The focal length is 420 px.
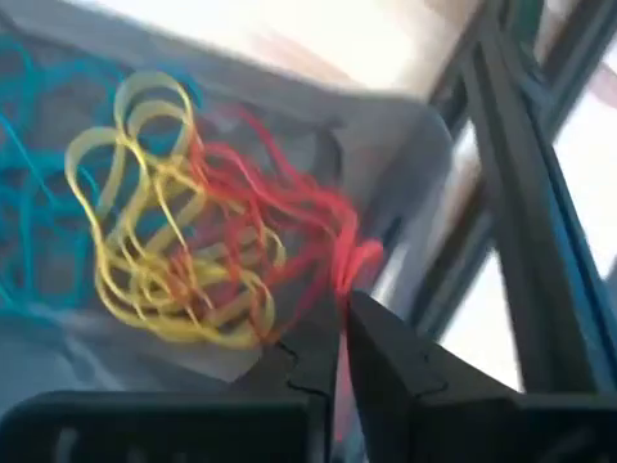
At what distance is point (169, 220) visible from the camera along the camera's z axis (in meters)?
0.205

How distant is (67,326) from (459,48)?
252mm

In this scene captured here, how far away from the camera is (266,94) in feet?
0.691

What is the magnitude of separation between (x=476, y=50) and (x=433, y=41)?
1.01 inches

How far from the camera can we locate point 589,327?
0.113 meters

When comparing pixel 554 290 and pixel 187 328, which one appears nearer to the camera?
pixel 554 290

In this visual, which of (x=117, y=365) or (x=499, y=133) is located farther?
(x=117, y=365)

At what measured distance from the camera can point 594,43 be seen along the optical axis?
0.238m

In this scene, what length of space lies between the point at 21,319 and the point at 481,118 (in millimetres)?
233

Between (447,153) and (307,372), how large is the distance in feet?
0.635

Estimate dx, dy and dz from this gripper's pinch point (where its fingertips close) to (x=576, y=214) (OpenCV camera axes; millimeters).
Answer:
(82, -25, 34)

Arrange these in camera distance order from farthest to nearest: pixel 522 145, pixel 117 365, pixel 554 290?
pixel 117 365 → pixel 522 145 → pixel 554 290

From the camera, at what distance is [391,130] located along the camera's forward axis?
22.5 cm

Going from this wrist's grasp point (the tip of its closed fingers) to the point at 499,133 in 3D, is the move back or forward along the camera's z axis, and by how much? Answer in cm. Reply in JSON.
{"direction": "forward", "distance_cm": 6.3}

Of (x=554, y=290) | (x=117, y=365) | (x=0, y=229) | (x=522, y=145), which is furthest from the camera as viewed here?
(x=117, y=365)

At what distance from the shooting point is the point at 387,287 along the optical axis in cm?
24.1

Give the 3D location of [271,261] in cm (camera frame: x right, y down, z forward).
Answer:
(-1.9, 1.6, 22.1)

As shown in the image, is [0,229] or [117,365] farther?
[117,365]

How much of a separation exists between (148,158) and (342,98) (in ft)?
0.336

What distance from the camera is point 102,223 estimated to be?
198 millimetres

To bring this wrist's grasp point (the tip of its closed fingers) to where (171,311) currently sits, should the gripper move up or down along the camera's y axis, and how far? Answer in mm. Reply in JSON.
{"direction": "down", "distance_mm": 21}

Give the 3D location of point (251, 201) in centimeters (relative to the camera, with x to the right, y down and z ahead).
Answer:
(-2.9, -1.5, 21.4)

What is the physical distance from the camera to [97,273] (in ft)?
0.659

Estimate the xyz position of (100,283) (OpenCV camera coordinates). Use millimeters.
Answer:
(-101, 25, 202)

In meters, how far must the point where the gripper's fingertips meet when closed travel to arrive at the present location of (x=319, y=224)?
0.115

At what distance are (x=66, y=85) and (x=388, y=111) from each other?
0.155 metres

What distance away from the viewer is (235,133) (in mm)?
209
